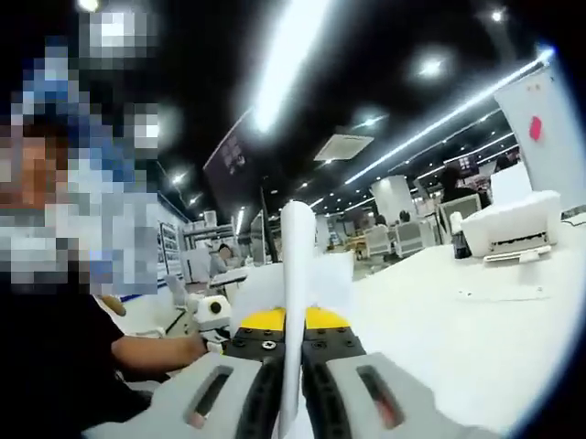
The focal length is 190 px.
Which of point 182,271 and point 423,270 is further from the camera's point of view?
point 182,271

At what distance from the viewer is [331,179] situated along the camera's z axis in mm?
5092

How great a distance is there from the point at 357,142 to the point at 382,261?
236.3cm

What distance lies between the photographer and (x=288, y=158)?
3.747 m

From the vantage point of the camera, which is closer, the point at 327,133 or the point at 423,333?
the point at 423,333

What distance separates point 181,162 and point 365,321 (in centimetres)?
361.5

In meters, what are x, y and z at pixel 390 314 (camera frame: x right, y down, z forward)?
(0.226, 0.214, 0.373)

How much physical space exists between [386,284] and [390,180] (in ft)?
17.499

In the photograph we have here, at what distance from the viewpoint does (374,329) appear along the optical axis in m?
0.330

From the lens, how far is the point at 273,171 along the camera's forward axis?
0.785 meters

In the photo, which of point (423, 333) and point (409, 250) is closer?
point (423, 333)

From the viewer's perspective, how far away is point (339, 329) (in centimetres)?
8.3

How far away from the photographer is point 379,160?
4273 millimetres

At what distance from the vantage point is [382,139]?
3.495 metres

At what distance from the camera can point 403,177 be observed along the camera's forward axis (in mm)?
5030

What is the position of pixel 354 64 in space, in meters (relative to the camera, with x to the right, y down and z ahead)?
(0.758, -1.966, 1.703)

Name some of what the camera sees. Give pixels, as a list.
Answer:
- printer [517,229]

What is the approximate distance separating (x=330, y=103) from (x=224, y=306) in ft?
9.573
